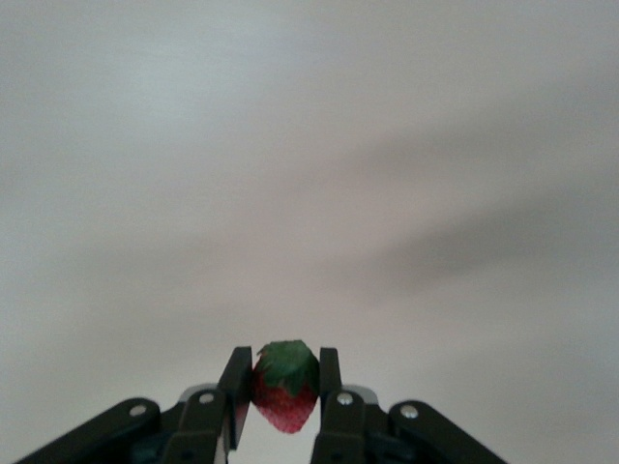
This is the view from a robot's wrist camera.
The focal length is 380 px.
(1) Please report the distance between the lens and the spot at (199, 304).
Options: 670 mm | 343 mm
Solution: 343 mm
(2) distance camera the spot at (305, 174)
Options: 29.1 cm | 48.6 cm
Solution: 29.1 cm
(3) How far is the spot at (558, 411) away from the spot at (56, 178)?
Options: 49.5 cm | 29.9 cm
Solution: 49.5 cm
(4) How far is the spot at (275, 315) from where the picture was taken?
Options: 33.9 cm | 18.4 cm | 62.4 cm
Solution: 33.9 cm
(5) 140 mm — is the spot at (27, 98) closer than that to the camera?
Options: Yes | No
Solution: No
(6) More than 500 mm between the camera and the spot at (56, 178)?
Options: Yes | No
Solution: No
